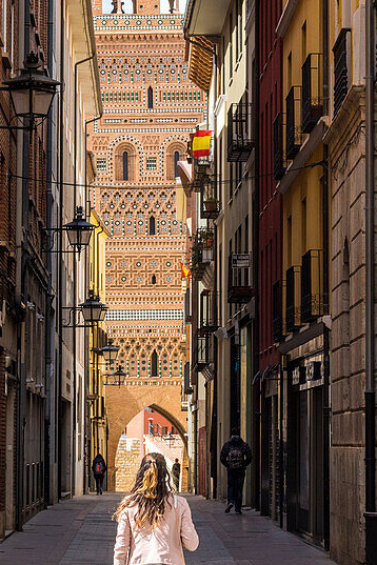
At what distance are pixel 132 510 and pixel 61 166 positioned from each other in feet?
117

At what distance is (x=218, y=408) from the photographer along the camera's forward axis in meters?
47.2

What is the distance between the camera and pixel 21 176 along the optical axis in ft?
91.8

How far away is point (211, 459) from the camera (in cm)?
4920

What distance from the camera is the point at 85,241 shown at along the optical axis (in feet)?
143

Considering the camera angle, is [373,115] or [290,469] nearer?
[373,115]

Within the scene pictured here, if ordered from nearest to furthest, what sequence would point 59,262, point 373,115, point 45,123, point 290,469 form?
point 373,115 → point 290,469 → point 45,123 → point 59,262

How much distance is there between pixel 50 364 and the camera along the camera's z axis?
36575 mm

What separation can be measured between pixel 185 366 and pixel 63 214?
26303 mm

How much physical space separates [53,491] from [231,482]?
8.56 meters

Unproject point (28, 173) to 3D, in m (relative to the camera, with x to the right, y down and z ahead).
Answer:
(-2.93, -2.01, 30.72)

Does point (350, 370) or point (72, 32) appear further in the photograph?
point (72, 32)

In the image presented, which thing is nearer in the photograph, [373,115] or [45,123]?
[373,115]

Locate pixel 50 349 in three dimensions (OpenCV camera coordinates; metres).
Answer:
(-3.02, 1.47, 36.56)

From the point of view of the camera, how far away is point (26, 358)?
3209 centimetres

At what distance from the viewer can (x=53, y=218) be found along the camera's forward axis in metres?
42.9

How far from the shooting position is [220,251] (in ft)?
161

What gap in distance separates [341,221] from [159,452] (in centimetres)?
1263

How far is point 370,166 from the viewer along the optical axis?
18650mm

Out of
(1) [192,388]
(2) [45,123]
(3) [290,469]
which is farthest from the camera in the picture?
(1) [192,388]

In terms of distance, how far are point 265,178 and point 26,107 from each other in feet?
57.5

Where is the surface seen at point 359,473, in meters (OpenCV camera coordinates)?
(2.01, 2.26, 19.92)

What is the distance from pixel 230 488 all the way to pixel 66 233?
20.0m
